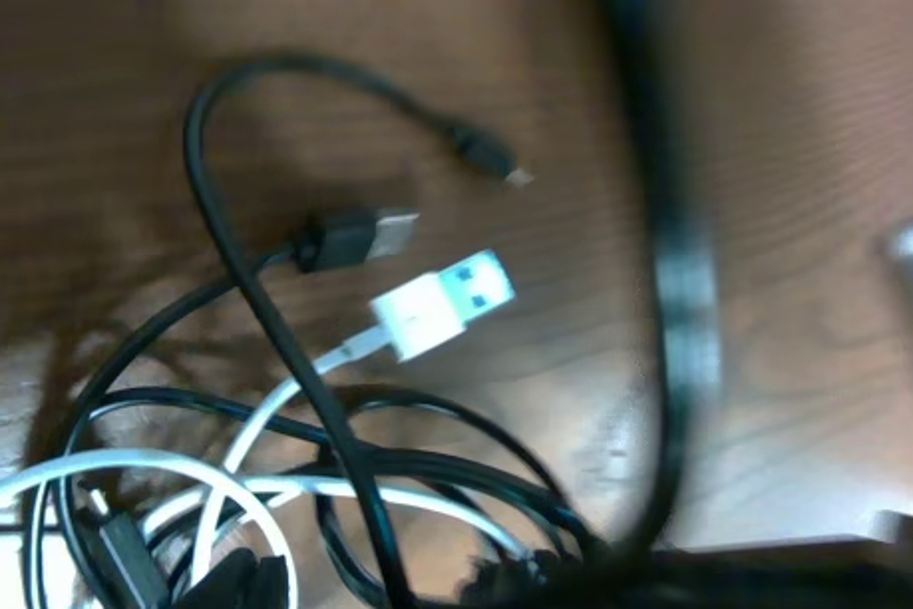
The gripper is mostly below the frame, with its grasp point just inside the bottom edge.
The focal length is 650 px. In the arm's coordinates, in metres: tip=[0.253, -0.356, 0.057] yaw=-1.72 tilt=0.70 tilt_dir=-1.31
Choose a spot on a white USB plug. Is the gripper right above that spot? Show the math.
White USB plug: pixel (426, 309)
Going straight down, the gripper lands at: (238, 478)
Error right in the image ≈ 0.062 m
Error up in the image ≈ 0.031 m
Image right, in the arm's axes = (cos(yaw), sin(yaw)) = (cos(-1.72), sin(-1.72)) = (-0.149, -0.989)
Image up, in the arm's axes = (-sin(yaw), cos(yaw)) = (0.989, -0.149)
Move = error right × image right + error up × image up = 0.062 × (-0.149, -0.989) + 0.031 × (0.989, -0.149) = (0.021, -0.066) m
Target = tip + move = (0.253, -0.356) + (0.021, -0.066) = (0.274, -0.422) m
Length of the move = √(0.021² + (-0.066)²) = 0.069 m
Lined up (within 0.02 m)? 0.069 ≥ 0.02, so no
